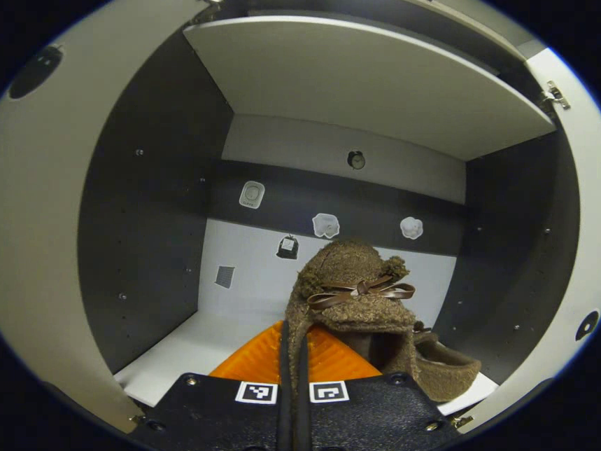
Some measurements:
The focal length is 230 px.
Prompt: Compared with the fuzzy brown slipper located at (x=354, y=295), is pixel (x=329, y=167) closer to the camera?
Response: no

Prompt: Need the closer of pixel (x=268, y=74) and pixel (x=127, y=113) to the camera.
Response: pixel (x=127, y=113)

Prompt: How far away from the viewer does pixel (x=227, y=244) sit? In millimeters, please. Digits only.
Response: 357

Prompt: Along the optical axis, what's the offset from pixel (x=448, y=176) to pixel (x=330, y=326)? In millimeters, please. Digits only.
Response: -226

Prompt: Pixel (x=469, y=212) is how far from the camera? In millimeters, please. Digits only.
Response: 335

